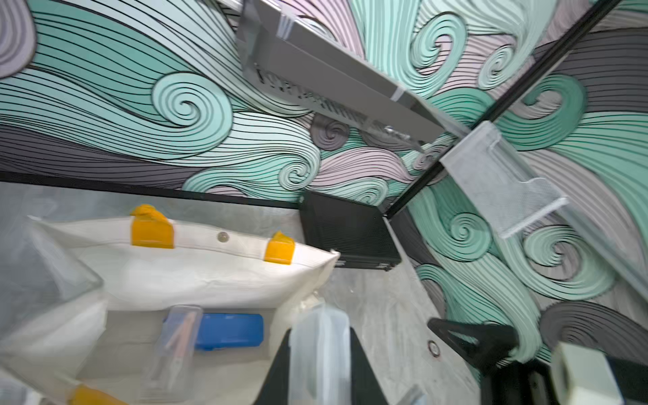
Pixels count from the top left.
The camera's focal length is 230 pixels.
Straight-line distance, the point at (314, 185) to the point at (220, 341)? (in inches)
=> approx. 17.7 inches
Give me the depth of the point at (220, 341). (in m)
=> approx. 0.363 metres
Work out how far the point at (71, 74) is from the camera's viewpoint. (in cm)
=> approx. 33.4 centimetres
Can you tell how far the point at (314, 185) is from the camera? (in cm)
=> approx. 69.6 centimetres
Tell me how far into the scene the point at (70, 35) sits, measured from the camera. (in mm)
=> approx. 305 millimetres
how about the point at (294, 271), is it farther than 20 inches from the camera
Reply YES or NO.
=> NO
